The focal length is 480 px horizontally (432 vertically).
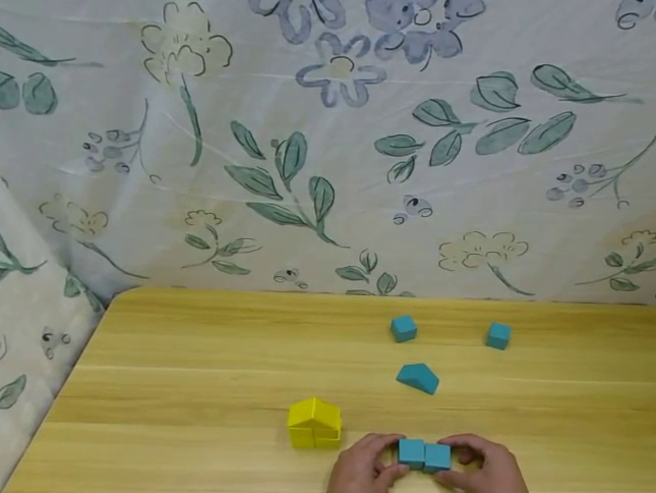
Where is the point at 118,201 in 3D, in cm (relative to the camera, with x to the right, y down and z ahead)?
(-28.9, -6.9, 69.9)

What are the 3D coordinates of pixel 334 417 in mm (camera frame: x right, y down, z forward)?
(8, 222, 558)

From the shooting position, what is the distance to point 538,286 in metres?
0.744

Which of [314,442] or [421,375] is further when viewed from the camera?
[421,375]

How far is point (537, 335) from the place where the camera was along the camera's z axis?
27.74 inches

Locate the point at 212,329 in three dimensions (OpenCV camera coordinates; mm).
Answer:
(-170, 136, 725)

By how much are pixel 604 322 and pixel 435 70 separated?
20.57 inches

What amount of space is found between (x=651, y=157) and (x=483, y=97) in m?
0.236

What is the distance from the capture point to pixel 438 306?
75.9 centimetres

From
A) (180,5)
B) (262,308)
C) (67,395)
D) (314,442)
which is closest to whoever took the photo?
(180,5)

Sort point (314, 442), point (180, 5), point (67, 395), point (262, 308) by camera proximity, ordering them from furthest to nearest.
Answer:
point (262, 308) > point (67, 395) > point (314, 442) > point (180, 5)

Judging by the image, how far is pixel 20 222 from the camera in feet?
2.151

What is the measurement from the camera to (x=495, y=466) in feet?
1.648

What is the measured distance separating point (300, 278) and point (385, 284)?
137mm

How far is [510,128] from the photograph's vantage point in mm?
544

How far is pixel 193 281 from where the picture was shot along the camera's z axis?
0.785m

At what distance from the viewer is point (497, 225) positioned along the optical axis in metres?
0.656

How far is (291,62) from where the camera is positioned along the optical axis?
50.7 centimetres

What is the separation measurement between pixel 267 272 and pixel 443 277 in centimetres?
27.7

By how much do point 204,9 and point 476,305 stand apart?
583 millimetres

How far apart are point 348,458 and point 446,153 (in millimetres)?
409

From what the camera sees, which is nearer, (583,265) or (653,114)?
(653,114)

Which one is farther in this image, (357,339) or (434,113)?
(357,339)
